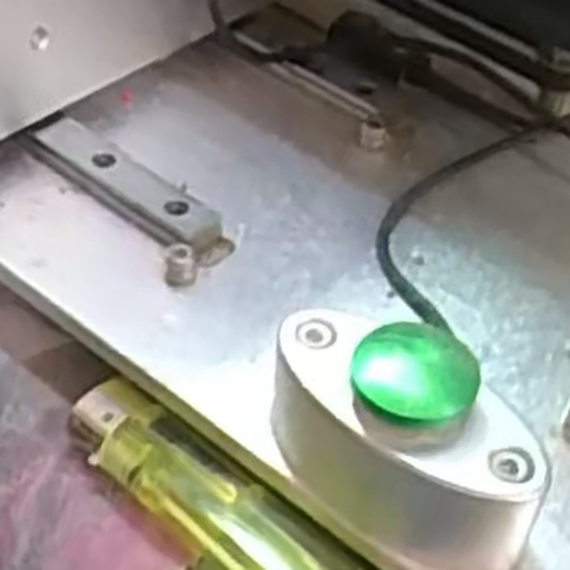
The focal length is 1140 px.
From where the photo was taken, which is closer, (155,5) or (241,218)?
(241,218)

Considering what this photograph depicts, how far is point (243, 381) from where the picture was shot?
251 millimetres

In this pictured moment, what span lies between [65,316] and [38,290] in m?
0.01

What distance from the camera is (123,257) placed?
0.872ft

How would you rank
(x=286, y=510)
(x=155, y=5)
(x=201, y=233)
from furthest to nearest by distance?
(x=155, y=5) → (x=201, y=233) → (x=286, y=510)

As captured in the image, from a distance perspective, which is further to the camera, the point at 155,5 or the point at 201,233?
the point at 155,5

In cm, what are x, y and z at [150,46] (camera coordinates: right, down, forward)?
(-3.7, -6.6, 32.3)

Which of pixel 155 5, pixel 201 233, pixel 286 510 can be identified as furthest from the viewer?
pixel 155 5

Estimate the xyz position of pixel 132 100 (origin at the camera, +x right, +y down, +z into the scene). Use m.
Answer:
(-0.041, -0.050, 0.313)

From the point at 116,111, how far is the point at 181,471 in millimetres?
115

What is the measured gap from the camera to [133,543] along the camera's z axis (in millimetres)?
237

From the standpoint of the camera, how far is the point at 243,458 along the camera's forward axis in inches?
9.20

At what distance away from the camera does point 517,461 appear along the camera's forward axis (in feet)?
0.66

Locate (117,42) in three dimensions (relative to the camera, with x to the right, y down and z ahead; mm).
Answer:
(-47, -67, 322)

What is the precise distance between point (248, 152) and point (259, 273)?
4.8cm

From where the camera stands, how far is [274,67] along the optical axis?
322 millimetres

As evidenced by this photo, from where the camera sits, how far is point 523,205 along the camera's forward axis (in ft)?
0.97

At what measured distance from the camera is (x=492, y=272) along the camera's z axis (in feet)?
0.90

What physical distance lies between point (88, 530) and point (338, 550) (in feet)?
0.18

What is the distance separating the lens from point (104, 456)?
0.797ft

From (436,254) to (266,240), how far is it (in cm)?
4.1
